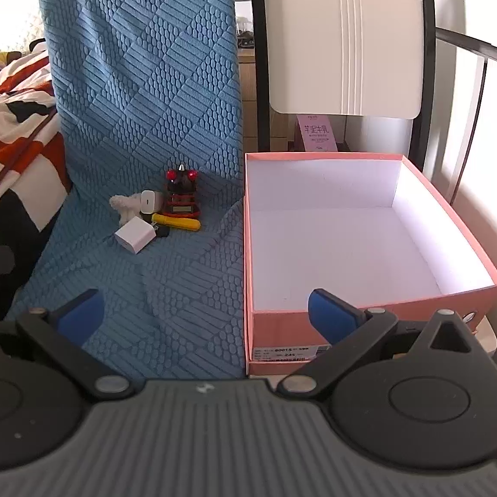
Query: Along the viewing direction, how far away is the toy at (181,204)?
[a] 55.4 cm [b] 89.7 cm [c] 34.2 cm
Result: a
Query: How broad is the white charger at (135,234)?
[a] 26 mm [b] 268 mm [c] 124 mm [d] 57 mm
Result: d
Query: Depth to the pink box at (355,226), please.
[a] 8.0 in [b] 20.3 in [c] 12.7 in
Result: b
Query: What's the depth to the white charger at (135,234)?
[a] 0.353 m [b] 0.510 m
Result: b
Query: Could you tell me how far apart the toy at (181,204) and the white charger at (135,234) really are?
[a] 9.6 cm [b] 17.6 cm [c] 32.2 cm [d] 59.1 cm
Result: a
